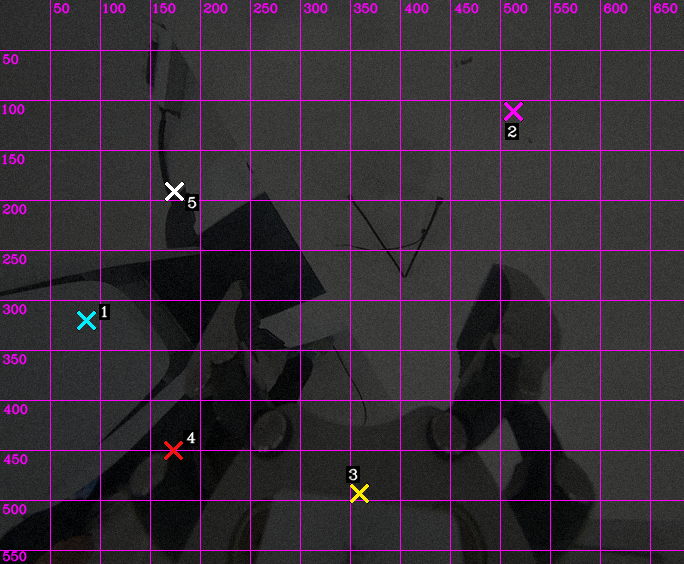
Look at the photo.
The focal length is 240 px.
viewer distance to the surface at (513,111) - 18.2 cm
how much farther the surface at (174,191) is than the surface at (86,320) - 87.7 cm
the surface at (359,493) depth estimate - 4.9 cm
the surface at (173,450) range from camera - 6.4 cm
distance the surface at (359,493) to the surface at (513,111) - 24.1 cm
